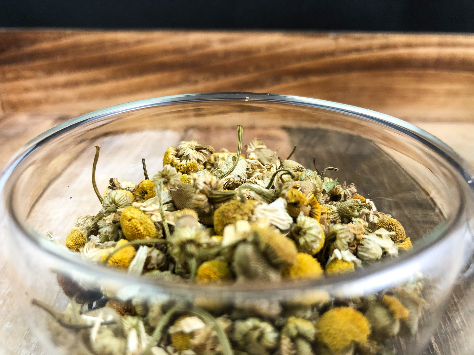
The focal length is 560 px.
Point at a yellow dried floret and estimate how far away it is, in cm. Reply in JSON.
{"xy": [232, 213], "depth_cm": 9.2}
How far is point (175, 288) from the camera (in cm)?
7.2
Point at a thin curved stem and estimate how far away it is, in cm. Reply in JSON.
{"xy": [93, 174], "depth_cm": 11.7}
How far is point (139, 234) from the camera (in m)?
0.096
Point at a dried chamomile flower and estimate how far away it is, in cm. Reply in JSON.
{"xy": [253, 264], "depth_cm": 7.7}
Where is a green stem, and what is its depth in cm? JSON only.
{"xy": [60, 316], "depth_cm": 8.7}
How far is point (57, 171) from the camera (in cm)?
12.4
